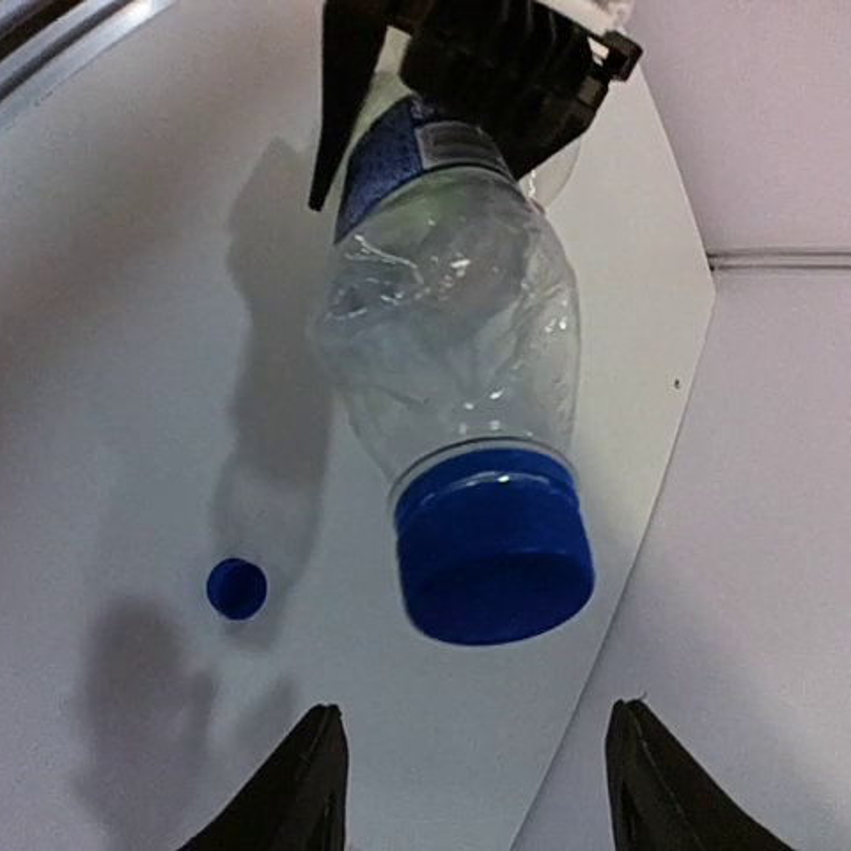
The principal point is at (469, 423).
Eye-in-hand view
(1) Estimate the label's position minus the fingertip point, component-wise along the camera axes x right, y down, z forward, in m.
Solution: (-0.015, -0.125, 0.051)
